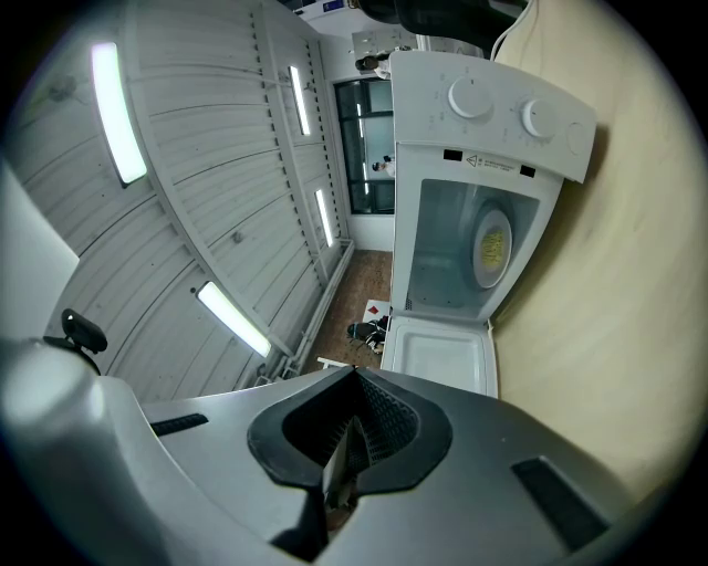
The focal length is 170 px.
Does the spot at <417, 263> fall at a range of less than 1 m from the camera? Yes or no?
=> yes
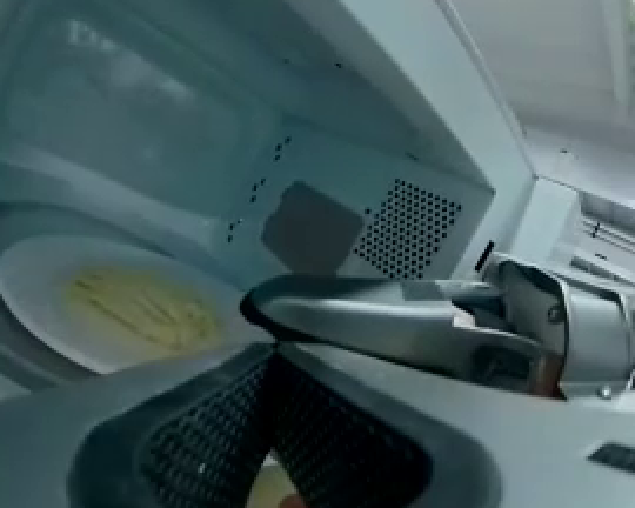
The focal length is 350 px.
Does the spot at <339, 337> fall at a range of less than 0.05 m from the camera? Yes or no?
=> no
